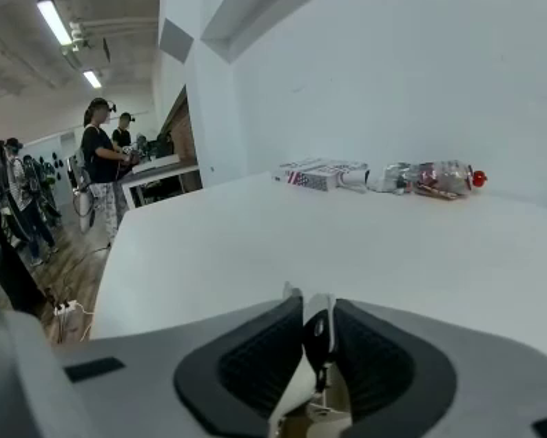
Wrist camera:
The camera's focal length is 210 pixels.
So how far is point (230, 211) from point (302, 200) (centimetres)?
The distance is about 15.4 centimetres.
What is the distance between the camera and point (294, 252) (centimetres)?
Estimated at 26.0 centimetres.
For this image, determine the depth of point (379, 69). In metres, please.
It's about 0.374 metres away.
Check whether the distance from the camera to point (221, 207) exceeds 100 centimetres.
no
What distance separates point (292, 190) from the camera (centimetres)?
Depth: 50.7 centimetres.
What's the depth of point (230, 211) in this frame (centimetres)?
About 44.5 centimetres from the camera.
